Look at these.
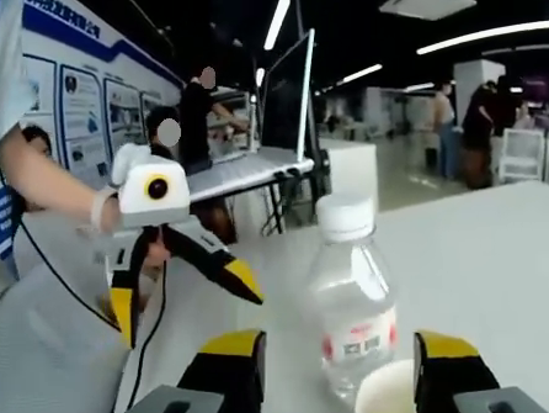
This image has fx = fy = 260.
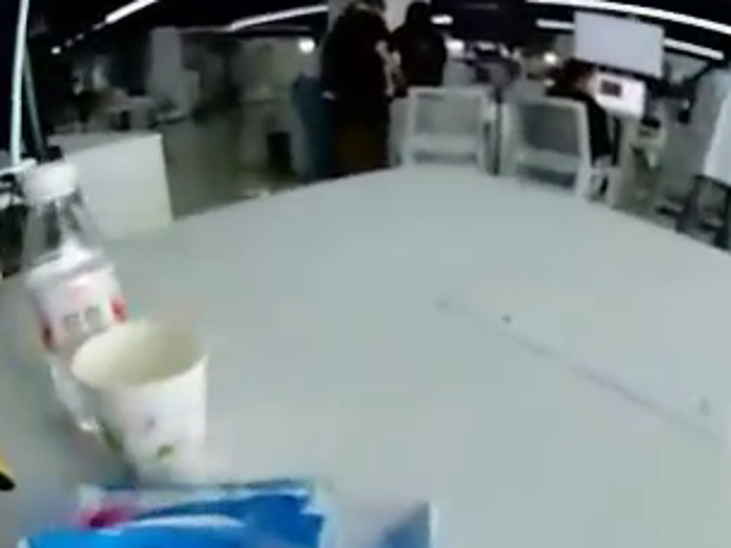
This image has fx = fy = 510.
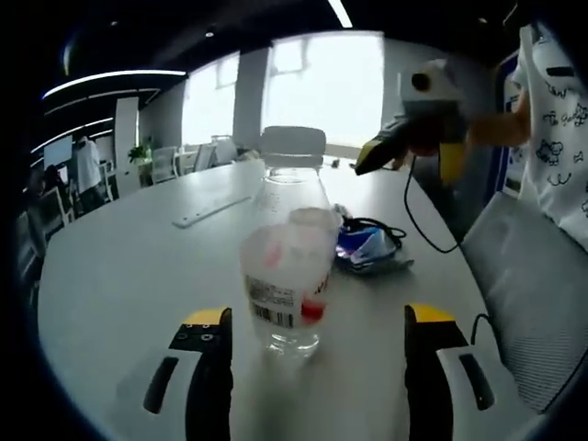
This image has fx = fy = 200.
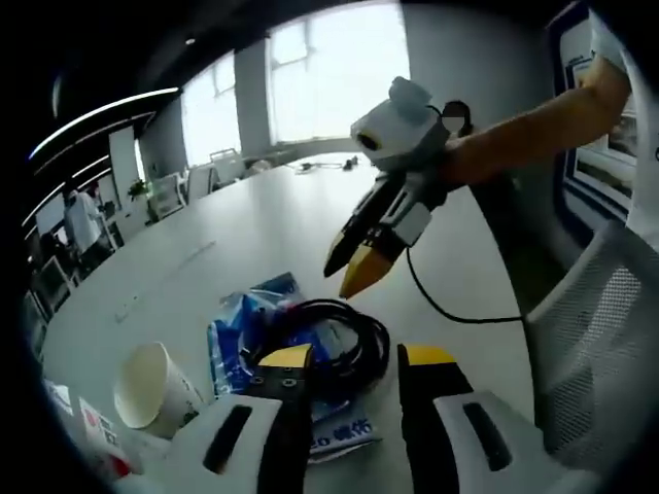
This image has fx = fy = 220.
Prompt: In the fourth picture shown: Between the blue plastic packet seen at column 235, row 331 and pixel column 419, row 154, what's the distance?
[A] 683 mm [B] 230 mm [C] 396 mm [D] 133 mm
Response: B

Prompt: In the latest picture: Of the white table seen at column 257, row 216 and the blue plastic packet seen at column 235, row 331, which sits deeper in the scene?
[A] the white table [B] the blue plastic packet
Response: A

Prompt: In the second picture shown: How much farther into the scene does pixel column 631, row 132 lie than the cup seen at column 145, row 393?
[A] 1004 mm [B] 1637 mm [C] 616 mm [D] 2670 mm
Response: D

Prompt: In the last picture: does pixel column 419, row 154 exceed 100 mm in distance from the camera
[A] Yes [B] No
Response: A

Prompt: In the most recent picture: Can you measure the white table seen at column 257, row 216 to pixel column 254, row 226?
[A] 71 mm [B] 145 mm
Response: A

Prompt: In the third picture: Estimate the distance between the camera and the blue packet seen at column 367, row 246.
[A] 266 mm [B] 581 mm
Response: A

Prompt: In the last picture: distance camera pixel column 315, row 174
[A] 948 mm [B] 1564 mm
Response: A

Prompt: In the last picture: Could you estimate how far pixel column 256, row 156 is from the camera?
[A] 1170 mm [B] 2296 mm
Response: B

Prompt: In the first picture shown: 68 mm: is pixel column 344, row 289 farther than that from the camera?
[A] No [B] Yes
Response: B

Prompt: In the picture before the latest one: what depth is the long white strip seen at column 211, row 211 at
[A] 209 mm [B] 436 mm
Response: B

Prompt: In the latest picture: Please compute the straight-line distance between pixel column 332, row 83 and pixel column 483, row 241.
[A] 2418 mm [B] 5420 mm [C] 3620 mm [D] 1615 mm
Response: A

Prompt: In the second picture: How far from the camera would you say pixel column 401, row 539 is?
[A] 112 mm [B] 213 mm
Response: B

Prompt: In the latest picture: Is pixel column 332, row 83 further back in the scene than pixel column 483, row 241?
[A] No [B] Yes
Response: B

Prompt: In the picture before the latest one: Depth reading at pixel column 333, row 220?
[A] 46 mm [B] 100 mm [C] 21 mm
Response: B

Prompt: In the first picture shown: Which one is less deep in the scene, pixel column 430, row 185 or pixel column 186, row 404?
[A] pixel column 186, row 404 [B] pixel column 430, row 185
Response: A

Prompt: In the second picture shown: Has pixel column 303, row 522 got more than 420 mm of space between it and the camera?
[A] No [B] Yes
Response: A

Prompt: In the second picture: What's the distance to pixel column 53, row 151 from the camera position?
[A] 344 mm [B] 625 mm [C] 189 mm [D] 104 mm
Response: B

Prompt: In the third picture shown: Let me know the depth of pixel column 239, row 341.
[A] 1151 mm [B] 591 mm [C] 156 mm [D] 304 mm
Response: C

